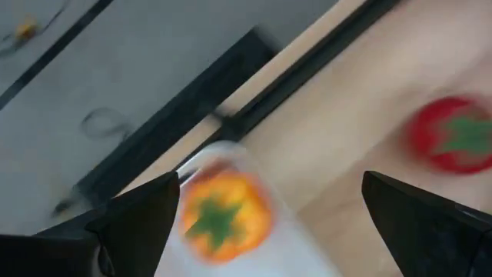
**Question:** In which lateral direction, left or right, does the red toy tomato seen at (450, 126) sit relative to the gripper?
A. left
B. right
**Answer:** B. right

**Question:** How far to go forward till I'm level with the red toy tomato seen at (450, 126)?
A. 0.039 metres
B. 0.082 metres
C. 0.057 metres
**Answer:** B. 0.082 metres

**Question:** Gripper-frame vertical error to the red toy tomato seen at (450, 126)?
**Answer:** up 0.002 metres

